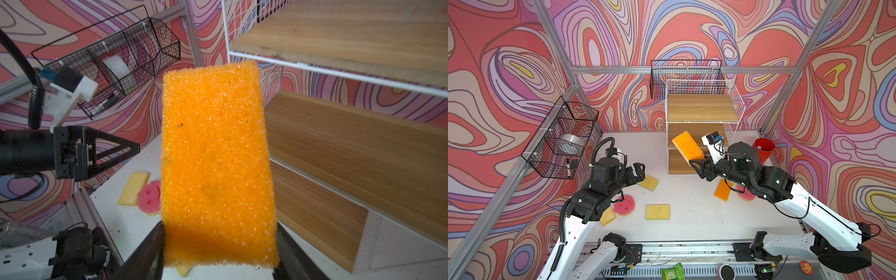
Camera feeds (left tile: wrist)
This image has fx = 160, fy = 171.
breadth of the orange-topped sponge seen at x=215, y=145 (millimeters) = 66
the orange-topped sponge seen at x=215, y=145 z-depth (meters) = 0.097
